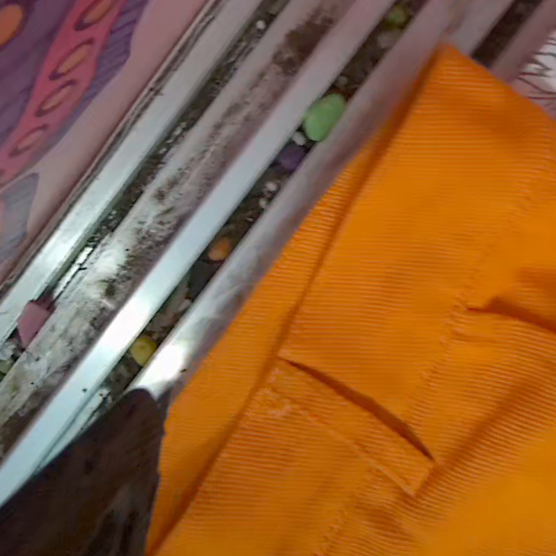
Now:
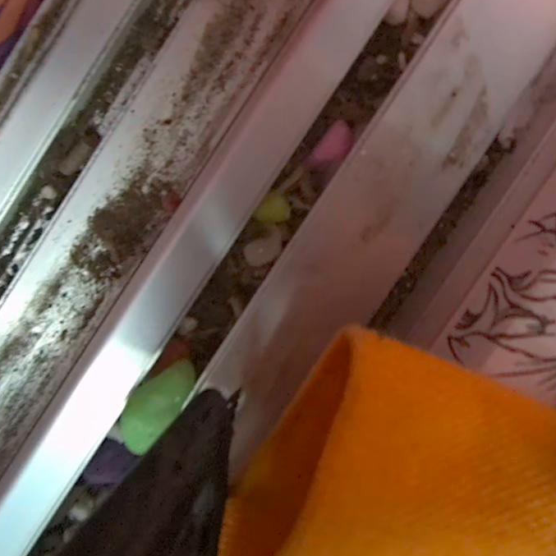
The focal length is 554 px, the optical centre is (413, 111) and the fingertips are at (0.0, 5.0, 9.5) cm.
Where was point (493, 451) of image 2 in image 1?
[511, 114]
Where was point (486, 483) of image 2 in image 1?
[507, 126]
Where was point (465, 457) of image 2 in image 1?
[492, 113]
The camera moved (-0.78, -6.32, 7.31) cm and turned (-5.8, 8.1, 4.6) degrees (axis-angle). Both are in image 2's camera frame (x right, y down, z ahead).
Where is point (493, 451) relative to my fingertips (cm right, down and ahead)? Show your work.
Match in image 1: (511, 114)
Lens distortion: small
Corrected for the turn = (511, 114) rotated by (5.8, -8.1, -4.6) degrees = (430, 53)
Shift in y = 53 − 451 = -398 px
Pixels from centre = 53 − 111 = -58 px
Depth = (focal length × move down − pixels from centre × move ahead) / shift = (554 × (-6.32) − (-58) × 7.31) / (-398) = (-3501.28 − (-423.98)) / (-398) = -3077.3 / (-398) = 7.7 cm
Right of the camera ≈ 1.1 cm
Down from the camera ≈ 4.5 cm
From the fingertips = (right, down, depth) − fingertips = (1.1, 4.5, 7.7) − (0.0, 5.0, 9.5) = (1.1, -0.5, -1.8) cm
Would the fingertips close on that exact spot? maybe
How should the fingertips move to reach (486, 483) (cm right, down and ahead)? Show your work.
Match in image 1: (507, 126)
Lens distortion: small
Corrected for the turn = (507, 126) rotated by (5.8, -8.1, -4.6) degrees = (427, 66)
Shift in y = 66 − 483 = -417 px
Pixels from centre = 66 − 111 = -45 px
Depth = (focal length × move down − pixels from centre × move ahead) / shift = (554 × (-6.32) − (-45) × 7.31) / (-417) = (-3501.28 − (-328.95)) / (-417) = -3172.33 / (-417) = 7.6 cm
Right of the camera ≈ 1.0 cm
Down from the camera ≈ 4.8 cm
From the fingertips = (right, down, depth) − fingertips = (1.0, 4.8, 7.6) − (0.0, 5.0, 9.5) = (1.0, -0.2, -1.9) cm
Would the fingertips close on that exact spot? maybe
